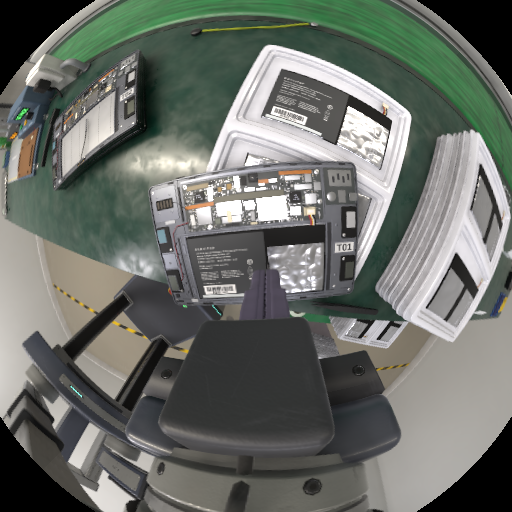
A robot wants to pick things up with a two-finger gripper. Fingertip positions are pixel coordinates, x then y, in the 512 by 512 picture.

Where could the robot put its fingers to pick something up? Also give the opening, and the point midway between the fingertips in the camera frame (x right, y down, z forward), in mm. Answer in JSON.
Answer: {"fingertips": [[339, 318], [352, 295]], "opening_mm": 43, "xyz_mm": [131, 75, 237]}

